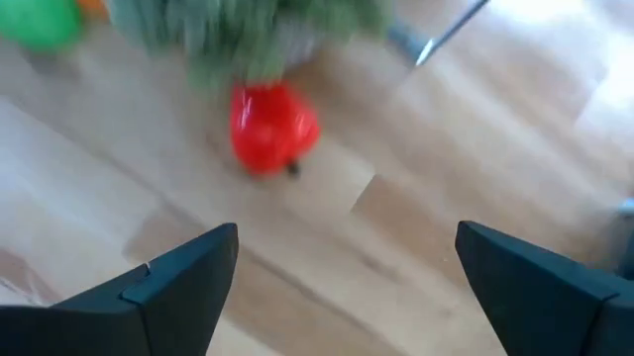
The red fruit located at (273, 127) appears at a camera distance of 19.1 cm.
Of the spot at pixel (483, 265) and the spot at pixel (505, 79), the more remote from the camera is the spot at pixel (505, 79).
Looking at the spot at pixel (524, 135) and the spot at pixel (288, 254), the camera sits closer to the spot at pixel (288, 254).
The Euclidean distance from the spot at pixel (372, 76) to the red fruit located at (273, 127) measures 8.4 cm.
From where the picture was taken, the spot at pixel (387, 127) is about 22.4 cm away.
A string stretched from the spot at pixel (288, 254) to the spot at pixel (418, 232) would measure 9.0 cm.
Measured from the camera, the spot at pixel (418, 232) is 22.2 cm away.
In this image, the depth of the spot at pixel (372, 76) is roughly 22.6 cm.
